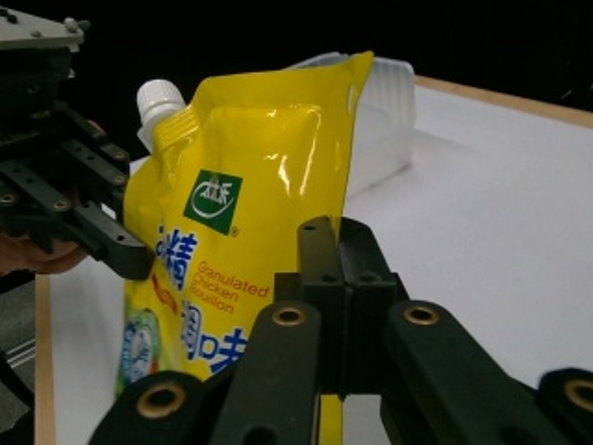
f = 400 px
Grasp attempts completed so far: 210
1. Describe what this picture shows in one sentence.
Black robot grippers are at a yellow pouch of granulated chicken bouillon with a white cap, with a clear plastic container behind it on a white tabletop.
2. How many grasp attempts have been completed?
210 grasp attempts
3. Kindly provide the distance between point 239,288 and the pouch at 260,206. I need it in millimeters. Roughly is fine.
29 mm
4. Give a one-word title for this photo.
Bouillon
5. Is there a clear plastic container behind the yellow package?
Yes, there is one behind it.
